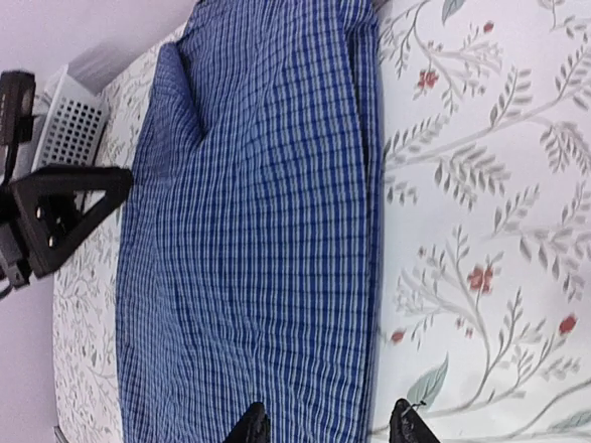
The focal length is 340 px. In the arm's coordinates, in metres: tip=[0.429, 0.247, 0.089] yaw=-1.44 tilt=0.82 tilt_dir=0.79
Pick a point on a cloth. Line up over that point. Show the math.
Cloth: at (249, 272)
Spot straight below the gripper: (416, 366)
Offset right in the picture ≈ -0.097 m
Offset up in the picture ≈ 0.053 m
Picture right, in the arm's axes = (cos(yaw), sin(yaw)) = (cos(-1.44), sin(-1.44)) = (0.130, -0.991)
Picture up, in the arm's axes = (-sin(yaw), cos(yaw)) = (0.991, 0.130)
Move = offset right × picture right + offset up × picture up = -0.097 × (0.130, -0.991) + 0.053 × (0.991, 0.130) = (0.040, 0.103) m
Goal = tip + move = (0.429, 0.247) + (0.040, 0.103) = (0.469, 0.350) m
Distance to move = √(0.040² + 0.103²) = 0.110 m
Lined up before moving (within 0.02 m)? 0.110 ≥ 0.02, so no
